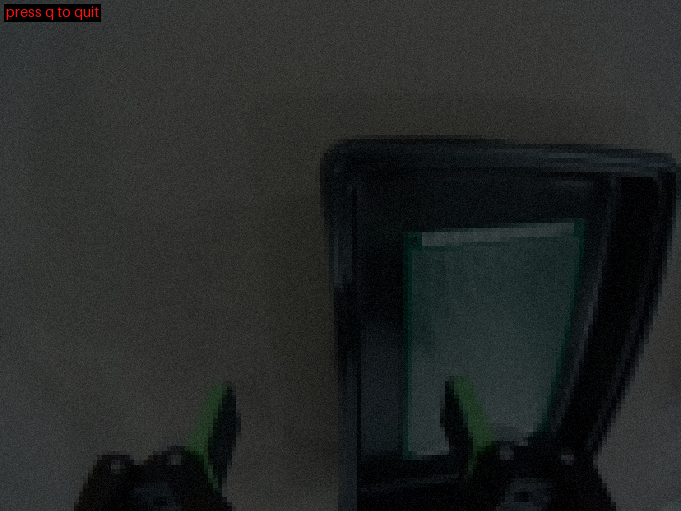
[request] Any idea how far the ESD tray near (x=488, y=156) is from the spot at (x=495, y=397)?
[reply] Approximately 125 millimetres
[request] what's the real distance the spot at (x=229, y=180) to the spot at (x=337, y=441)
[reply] Approximately 131 millimetres
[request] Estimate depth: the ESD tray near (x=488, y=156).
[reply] Approximately 111 millimetres
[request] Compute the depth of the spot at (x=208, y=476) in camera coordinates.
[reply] Approximately 99 millimetres
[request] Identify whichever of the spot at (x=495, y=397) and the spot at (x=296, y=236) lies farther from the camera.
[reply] The spot at (x=495, y=397)
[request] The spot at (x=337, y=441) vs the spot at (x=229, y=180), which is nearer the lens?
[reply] The spot at (x=229, y=180)
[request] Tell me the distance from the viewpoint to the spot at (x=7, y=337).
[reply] Approximately 151 millimetres
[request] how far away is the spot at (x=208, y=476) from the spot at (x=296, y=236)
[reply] Approximately 86 millimetres
